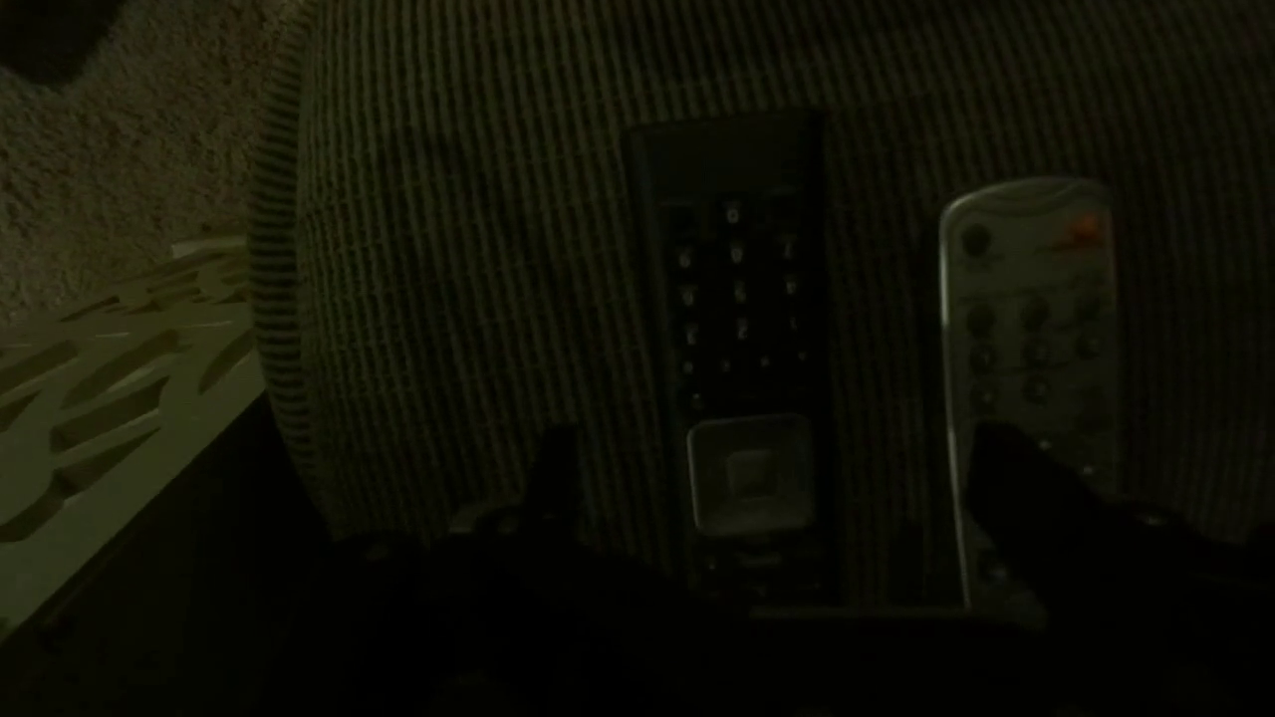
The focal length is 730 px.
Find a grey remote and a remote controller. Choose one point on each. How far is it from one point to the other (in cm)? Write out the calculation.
Grey remote: at (1031, 288), depth ≈ 19.3 cm
Remote controller: at (737, 319), depth ≈ 19.0 cm
Offset across the image ≈ 7.8 cm
Depth offset = 19.3 − 19.0 = 0.3 cm
Distance = √(offset across the image² + depth offset²) = √(7.8² + 0.3²) = 7.8 cm
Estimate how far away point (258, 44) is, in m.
0.781
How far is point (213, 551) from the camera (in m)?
0.264
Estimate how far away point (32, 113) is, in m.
0.780
